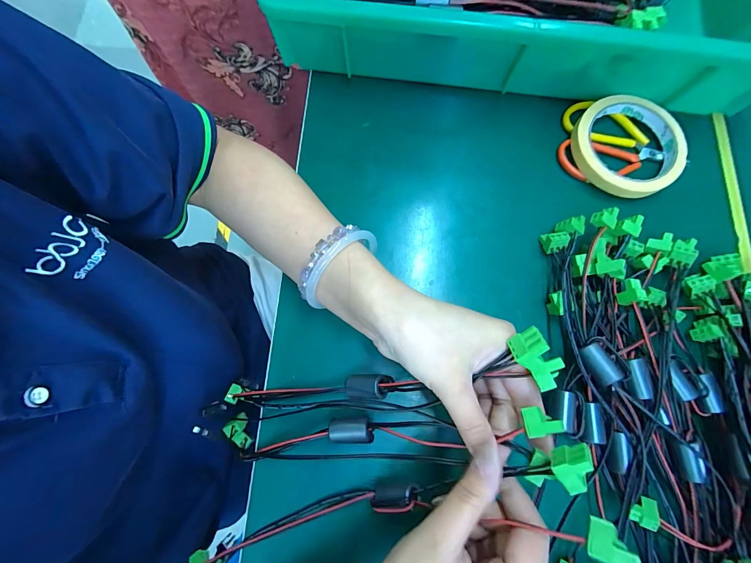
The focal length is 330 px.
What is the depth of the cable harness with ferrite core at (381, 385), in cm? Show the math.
Edges: (231, 403), (546, 341)
Physical size: about 22.1 cm
Apparent size = sqrt((546 - 231)^2 + (403 - 341)^2) = 321 px
Distance = focal length * physical size / apparent size = 330 * 22.1 / 321 = 22.7 cm
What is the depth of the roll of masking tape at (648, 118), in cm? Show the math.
Edges: (570, 146), (687, 146)
Physical size: about 10.7 cm
Apparent size = 687 - 570 = 117 px
Distance = focal length * physical size / apparent size = 330 * 10.7 / 117 = 30.2 cm
